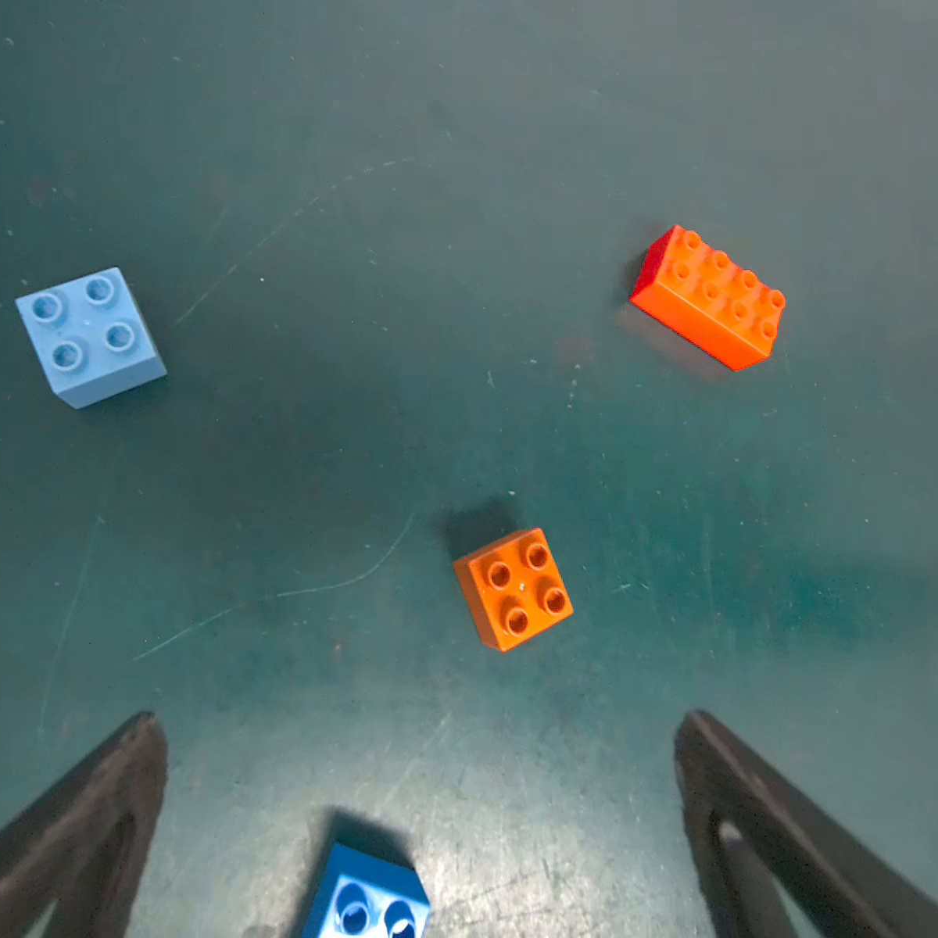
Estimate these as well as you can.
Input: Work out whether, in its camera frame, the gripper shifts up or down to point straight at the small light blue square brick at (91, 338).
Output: In image space, the end effector points at the small light blue square brick at (91, 338) after moving up.
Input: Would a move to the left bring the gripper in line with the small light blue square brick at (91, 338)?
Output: yep
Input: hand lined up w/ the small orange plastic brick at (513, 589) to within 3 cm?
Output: nope
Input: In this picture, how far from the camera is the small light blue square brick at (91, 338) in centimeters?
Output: The range from the camera to the small light blue square brick at (91, 338) is 17.1 cm.
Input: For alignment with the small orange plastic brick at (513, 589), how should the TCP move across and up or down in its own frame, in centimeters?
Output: The sideways and vertical offset from the gripper's axis to the small orange plastic brick at (513, 589) is 3.3 cm right and 3.4 cm down.
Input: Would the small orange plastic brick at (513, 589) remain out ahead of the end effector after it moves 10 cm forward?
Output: nope
